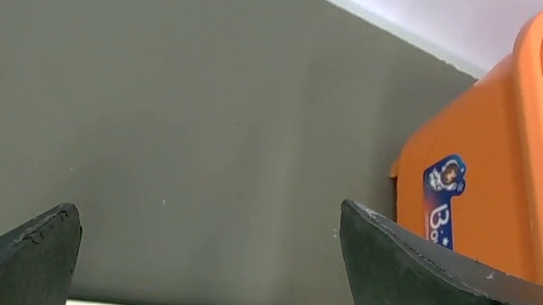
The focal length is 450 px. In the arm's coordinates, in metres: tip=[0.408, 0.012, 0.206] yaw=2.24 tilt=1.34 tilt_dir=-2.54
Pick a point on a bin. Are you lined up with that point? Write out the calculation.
Bin: at (480, 174)
Going straight down, the gripper lands at: (139, 298)
Offset right in the picture ~ 0.190 m
Offset up in the picture ~ 0.063 m
Picture right, in the arm's axes = (cos(yaw), sin(yaw)) = (cos(2.24), sin(2.24)) = (-0.620, 0.784)
Picture up, in the arm's axes = (-sin(yaw), cos(yaw)) = (-0.784, -0.620)
Move = offset right * picture right + offset up * picture up = 0.190 * (-0.620, 0.784) + 0.063 * (-0.784, -0.620) = (-0.167, 0.110) m
Goal = tip + move = (0.408, 0.012) + (-0.167, 0.110) = (0.241, 0.122) m
Length of the move = sqrt((-0.167)**2 + 0.110**2) = 0.200 m
Lined up (within 0.02 m)? 0.200 >= 0.02, so no
